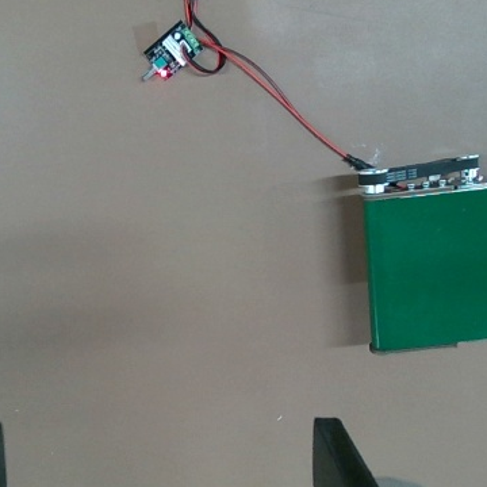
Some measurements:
<question>How far forward, along the gripper's axis, is the small circuit board located at (171, 53) from the tips of the jaws, in m?</question>
<answer>Approx. 0.365 m</answer>
<question>To line the tool tip up with the small circuit board located at (171, 53), do you move up or down in the image?</question>
<answer>Up</answer>
